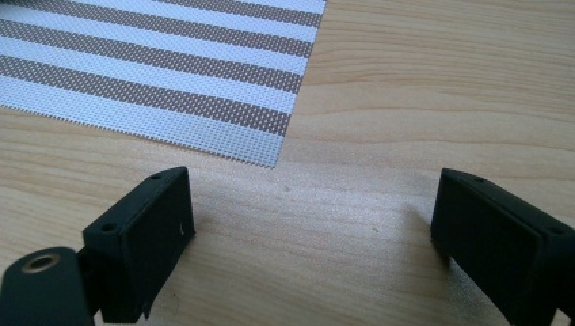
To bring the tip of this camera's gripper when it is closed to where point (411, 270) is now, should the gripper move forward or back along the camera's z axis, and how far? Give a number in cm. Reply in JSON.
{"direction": "back", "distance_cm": 1.8}

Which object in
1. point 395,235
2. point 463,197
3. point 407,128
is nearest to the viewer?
point 463,197

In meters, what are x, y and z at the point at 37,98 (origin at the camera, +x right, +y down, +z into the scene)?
(-0.109, -0.028, 0.127)

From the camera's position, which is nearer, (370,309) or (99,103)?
(370,309)

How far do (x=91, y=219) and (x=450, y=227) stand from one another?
11.4cm

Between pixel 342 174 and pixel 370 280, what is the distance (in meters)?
0.038

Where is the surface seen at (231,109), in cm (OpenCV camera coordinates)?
(-2.3, -2.2, 12.4)

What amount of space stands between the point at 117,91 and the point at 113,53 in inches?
1.00

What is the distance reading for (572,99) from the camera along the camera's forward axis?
129 mm

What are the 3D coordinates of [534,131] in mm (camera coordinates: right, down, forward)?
(102, -13, 121)

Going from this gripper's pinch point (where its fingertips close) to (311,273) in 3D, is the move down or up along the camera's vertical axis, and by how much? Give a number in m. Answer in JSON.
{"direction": "down", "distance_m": 0.029}

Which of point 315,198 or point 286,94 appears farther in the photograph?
point 286,94

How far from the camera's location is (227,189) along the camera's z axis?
0.107 metres

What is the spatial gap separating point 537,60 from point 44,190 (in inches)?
8.63

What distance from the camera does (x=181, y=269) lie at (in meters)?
0.094

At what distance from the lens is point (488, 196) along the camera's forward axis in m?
0.068

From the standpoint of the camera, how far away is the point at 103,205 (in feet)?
0.341

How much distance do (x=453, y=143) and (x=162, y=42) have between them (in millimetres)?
140

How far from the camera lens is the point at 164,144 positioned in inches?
4.57

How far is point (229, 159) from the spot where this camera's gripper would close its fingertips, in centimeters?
3.2

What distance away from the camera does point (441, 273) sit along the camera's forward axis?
0.094 meters

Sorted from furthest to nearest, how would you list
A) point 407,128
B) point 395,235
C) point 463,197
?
point 407,128 → point 395,235 → point 463,197

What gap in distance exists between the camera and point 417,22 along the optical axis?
15.3 centimetres

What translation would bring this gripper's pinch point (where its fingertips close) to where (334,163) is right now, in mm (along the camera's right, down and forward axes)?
(9, -6, 0)

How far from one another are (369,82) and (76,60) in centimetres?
13.7

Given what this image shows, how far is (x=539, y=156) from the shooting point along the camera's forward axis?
4.51 inches

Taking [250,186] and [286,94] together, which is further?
[286,94]
